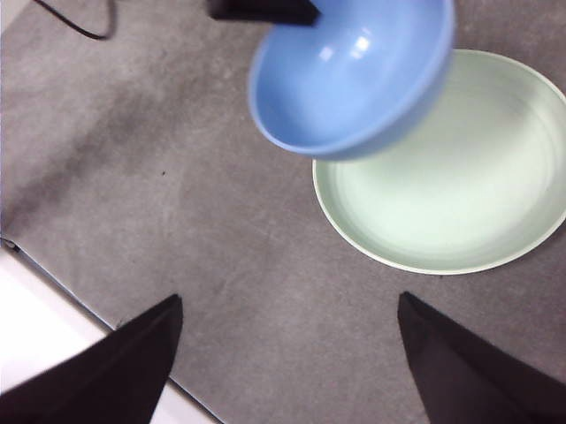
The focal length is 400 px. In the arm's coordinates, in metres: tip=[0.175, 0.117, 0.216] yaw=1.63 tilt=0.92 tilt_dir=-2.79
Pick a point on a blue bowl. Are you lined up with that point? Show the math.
Blue bowl: at (340, 86)
Spot straight below the gripper: (387, 375)
Error right in the image ~ 0.000 m
Error up in the image ~ 0.190 m
Image right, in the arm's axes = (cos(yaw), sin(yaw)) = (cos(1.63), sin(1.63)) = (-0.059, 0.998)
Image up, in the arm's axes = (-sin(yaw), cos(yaw)) = (-0.998, -0.059)
Move = error right * image right + error up * image up = 0.000 * (-0.059, 0.998) + 0.190 * (-0.998, -0.059) = (-0.190, -0.011) m
New position = tip + move = (0.175, 0.117) + (-0.190, -0.011) = (-0.015, 0.106) m
Distance to move = sqrt((-0.190)**2 + (-0.011)**2) = 0.190 m
Lined up (within 0.02 m)? 0.190 >= 0.02, so no
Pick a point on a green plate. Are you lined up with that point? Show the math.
Green plate: at (464, 194)
Spot straight below the gripper: (387, 375)
Error right in the image ~ 0.076 m
Error up in the image ~ 0.130 m
Image right, in the arm's axes = (cos(yaw), sin(yaw)) = (cos(1.63), sin(1.63)) = (-0.059, 0.998)
Image up, in the arm's axes = (-sin(yaw), cos(yaw)) = (-0.998, -0.059)
Move = error right * image right + error up * image up = 0.076 * (-0.059, 0.998) + 0.130 * (-0.998, -0.059) = (-0.134, 0.068) m
New position = tip + move = (0.175, 0.117) + (-0.134, 0.068) = (0.041, 0.185) m
Distance to move = sqrt((-0.134)**2 + 0.068**2) = 0.150 m
Lined up (within 0.02 m)? 0.150 >= 0.02, so no
